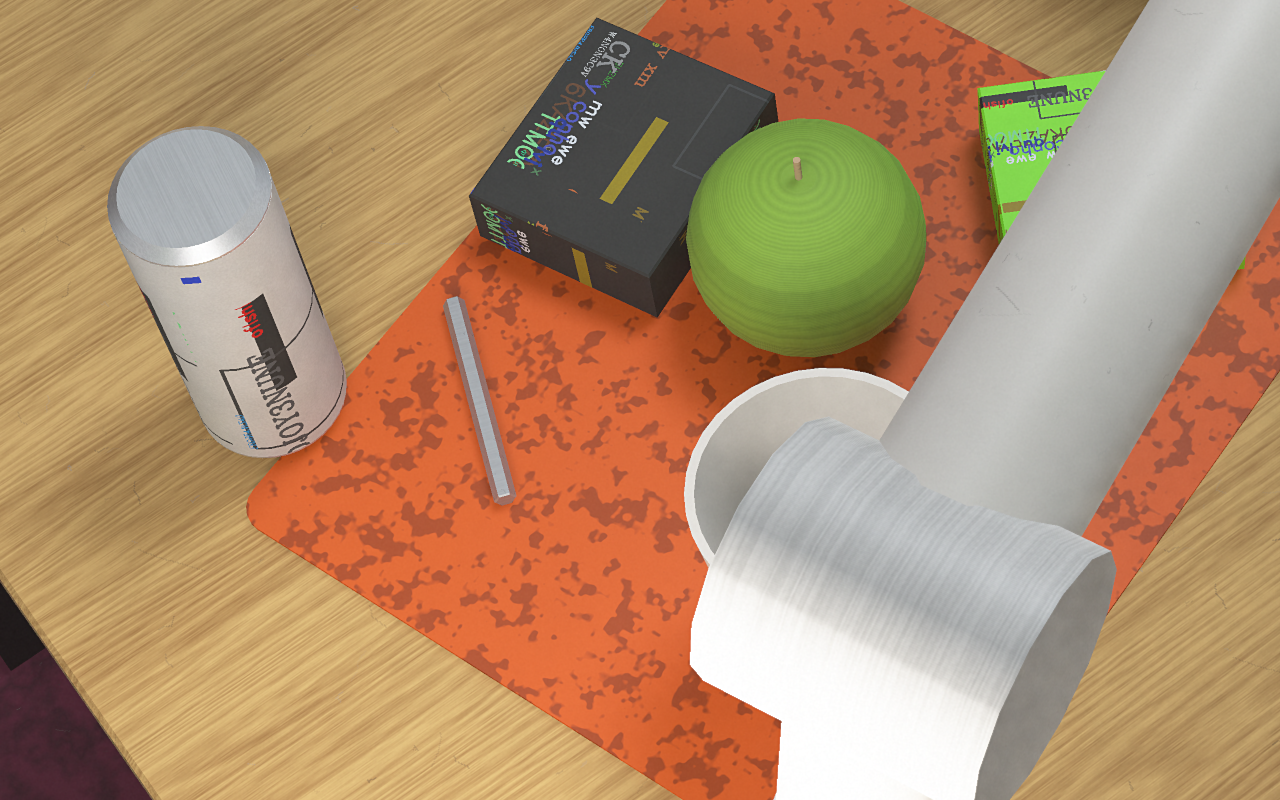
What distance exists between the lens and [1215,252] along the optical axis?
634mm

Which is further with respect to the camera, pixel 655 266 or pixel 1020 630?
pixel 655 266

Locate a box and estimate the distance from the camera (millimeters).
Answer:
(616,164), 1126 millimeters

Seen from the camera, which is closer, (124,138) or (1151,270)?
(1151,270)

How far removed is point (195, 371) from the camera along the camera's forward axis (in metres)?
1.06

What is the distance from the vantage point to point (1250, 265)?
43.65 inches

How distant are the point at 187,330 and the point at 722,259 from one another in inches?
7.01

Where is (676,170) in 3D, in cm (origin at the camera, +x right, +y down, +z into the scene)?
(1.3, -8.1, 112.2)

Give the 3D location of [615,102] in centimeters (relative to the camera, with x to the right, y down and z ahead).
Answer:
(-0.9, -10.6, 113.9)

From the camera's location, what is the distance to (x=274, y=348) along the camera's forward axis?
1.05 metres

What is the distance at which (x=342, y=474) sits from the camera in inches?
43.63

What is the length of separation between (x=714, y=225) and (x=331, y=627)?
188mm

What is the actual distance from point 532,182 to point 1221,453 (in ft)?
0.84

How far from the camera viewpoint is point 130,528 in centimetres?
110.8

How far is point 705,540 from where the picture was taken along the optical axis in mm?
961

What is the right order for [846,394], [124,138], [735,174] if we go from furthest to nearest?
[124,138] > [735,174] > [846,394]

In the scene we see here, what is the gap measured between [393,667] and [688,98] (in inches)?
9.07

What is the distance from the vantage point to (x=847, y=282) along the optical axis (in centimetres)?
105.5
